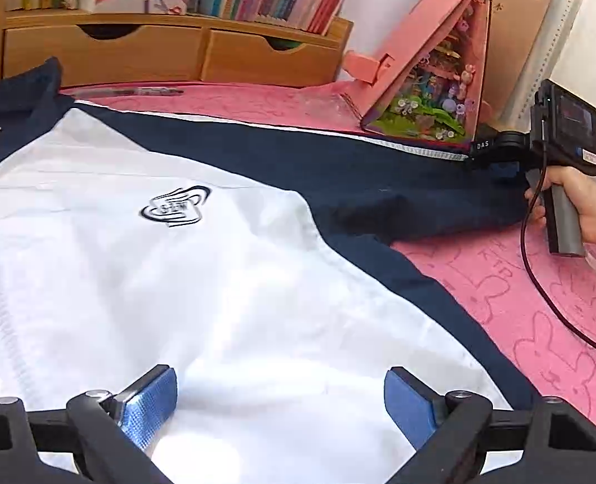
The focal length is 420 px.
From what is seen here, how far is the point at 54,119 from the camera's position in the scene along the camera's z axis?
0.268 m

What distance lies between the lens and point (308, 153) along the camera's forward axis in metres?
0.358

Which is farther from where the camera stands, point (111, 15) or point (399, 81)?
point (399, 81)

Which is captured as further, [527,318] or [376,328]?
[527,318]

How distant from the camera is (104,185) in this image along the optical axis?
0.752 ft

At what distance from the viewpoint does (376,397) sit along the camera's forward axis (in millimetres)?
169

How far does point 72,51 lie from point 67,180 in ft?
0.726

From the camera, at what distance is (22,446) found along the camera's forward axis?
2.43 inches

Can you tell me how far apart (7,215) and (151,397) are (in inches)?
5.95

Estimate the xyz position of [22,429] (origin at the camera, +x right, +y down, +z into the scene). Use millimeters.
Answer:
(-59, 39, 68)

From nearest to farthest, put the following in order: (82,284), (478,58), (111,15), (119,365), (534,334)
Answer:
(119,365) < (82,284) < (534,334) < (111,15) < (478,58)

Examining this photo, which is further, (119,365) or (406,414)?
(119,365)

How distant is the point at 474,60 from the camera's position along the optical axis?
1.583 feet

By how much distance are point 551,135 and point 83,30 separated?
1.543 feet

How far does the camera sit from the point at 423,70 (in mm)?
500

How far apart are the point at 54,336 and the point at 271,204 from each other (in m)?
0.153

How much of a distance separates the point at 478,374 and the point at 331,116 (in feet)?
1.336

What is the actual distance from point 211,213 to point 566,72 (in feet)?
2.041

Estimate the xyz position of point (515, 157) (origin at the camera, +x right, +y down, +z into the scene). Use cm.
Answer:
(24.1, -9.7, 41.1)

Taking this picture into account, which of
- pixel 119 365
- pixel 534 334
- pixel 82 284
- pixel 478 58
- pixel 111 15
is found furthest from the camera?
pixel 478 58

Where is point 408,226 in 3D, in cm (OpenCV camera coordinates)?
(8.4, -1.2, 31.0)

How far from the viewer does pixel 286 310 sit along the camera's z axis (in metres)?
0.193

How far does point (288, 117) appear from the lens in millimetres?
484
